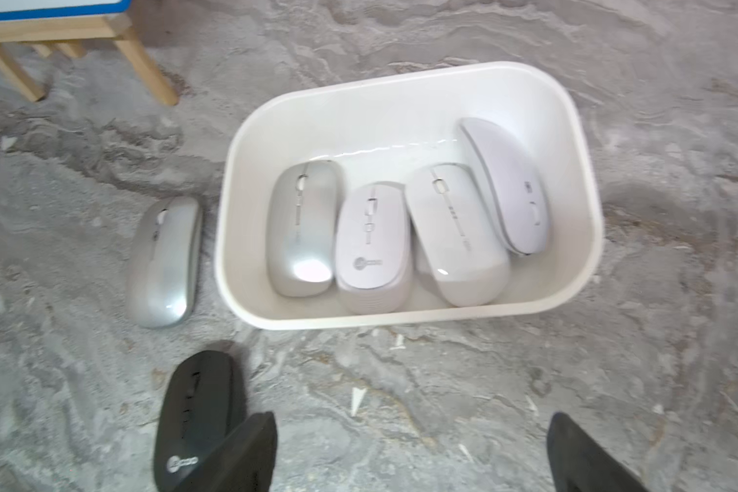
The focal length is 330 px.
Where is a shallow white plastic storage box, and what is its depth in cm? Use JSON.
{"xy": [402, 320], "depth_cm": 19.8}
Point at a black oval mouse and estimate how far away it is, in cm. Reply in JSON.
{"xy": [197, 420], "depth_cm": 23.0}
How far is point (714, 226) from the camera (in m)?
0.249
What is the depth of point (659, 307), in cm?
23.8
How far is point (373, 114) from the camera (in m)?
0.270
